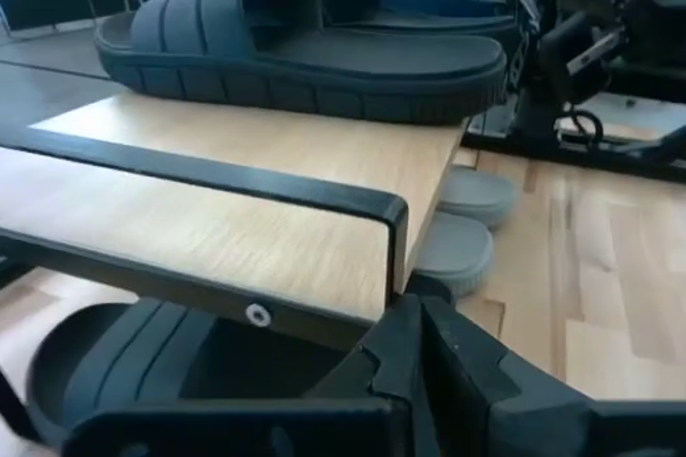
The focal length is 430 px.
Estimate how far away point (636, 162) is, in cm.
52.8
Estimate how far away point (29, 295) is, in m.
0.34
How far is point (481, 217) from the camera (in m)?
0.42
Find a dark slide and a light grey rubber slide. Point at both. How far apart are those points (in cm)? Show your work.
Dark slide: at (232, 50), depth ≈ 23.0 cm
Light grey rubber slide: at (457, 249), depth ≈ 35.6 cm
Difference across the image ≈ 18.2 cm
Depth difference = 35.6 − 23.0 = 12.6 cm
Straight-line distance = √(difference across the image² + depth difference²) = √(18.2² + 12.6²) = 22.1 cm
